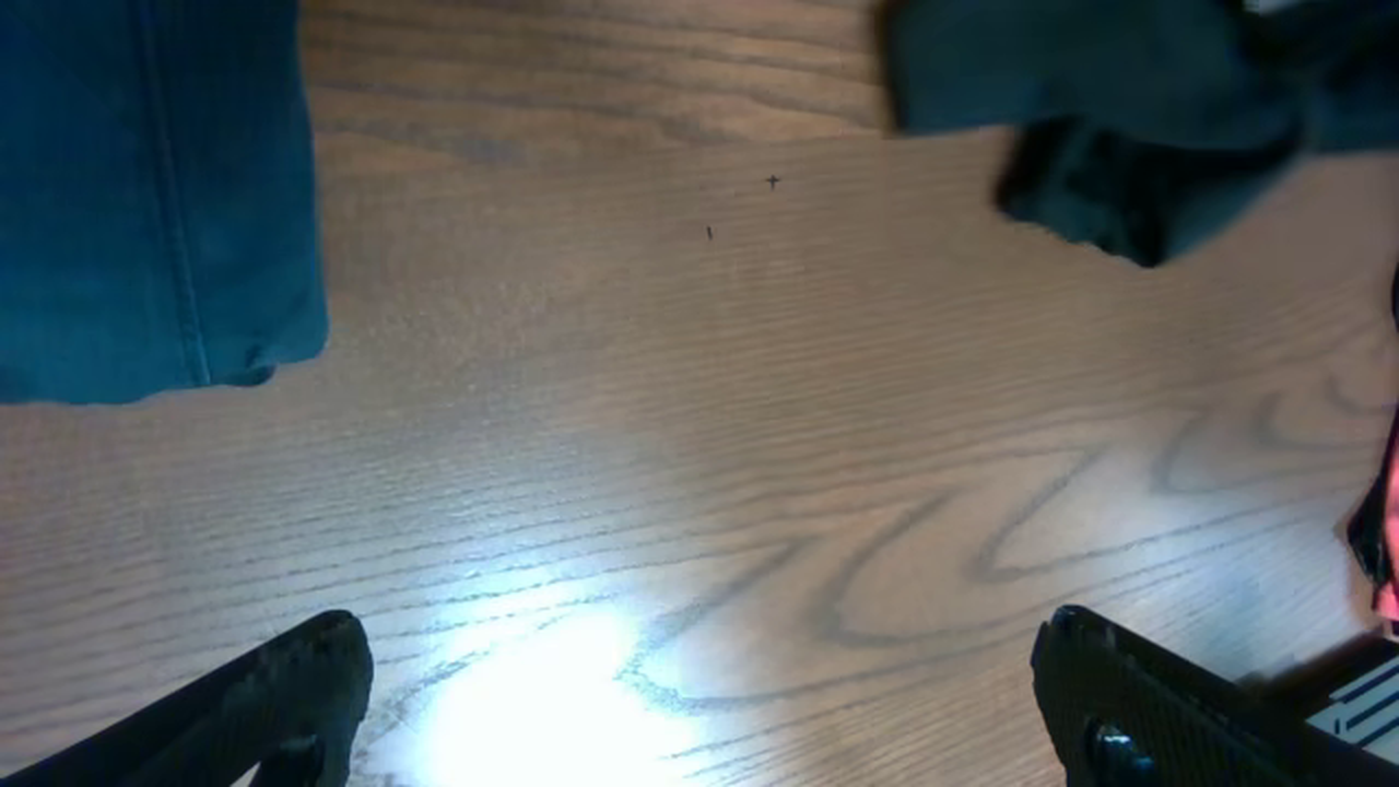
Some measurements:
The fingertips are 20 cm off the work surface.
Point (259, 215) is 7 cm above the work surface.
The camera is 29 cm above the work surface.
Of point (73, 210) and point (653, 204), point (73, 210) is higher.
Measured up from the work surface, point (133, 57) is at 8 cm.
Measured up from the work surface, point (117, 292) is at 8 cm.
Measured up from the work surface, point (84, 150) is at 8 cm.
